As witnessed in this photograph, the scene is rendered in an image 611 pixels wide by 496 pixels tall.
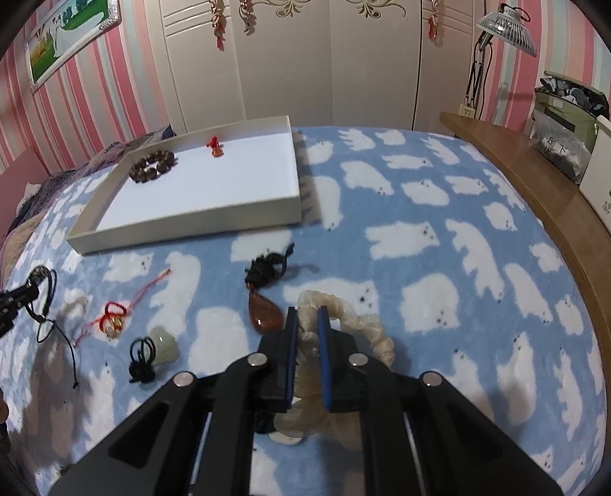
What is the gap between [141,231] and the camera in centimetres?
22.0

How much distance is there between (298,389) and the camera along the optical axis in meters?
0.101

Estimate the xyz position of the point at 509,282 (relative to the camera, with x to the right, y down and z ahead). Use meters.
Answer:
(0.204, 0.034, 0.176)

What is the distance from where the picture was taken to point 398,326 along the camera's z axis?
167 millimetres

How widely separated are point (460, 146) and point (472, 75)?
704 mm

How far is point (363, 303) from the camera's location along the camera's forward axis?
18.3 centimetres

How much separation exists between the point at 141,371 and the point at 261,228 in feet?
0.582

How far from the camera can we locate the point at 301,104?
95.1 centimetres

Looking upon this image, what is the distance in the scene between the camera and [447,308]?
6.70 inches

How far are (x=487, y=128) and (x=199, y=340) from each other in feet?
2.615

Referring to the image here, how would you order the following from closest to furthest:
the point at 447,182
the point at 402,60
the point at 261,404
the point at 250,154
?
the point at 261,404 → the point at 447,182 → the point at 250,154 → the point at 402,60

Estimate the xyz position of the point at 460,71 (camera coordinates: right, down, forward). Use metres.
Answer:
(0.748, -0.856, 0.746)

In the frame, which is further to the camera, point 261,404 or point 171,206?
point 171,206

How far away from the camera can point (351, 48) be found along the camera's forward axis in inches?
29.39

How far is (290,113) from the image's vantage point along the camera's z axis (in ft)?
3.236

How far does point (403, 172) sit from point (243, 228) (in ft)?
0.711

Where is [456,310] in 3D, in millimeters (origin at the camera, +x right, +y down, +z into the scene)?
(126, 52, 168)

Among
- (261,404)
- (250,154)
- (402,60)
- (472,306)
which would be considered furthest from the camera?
(402,60)

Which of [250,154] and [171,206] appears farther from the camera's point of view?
[250,154]

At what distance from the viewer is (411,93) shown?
877 mm

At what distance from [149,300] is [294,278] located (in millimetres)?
141

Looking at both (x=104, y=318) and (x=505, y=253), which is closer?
(x=104, y=318)

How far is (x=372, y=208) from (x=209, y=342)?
0.204 meters
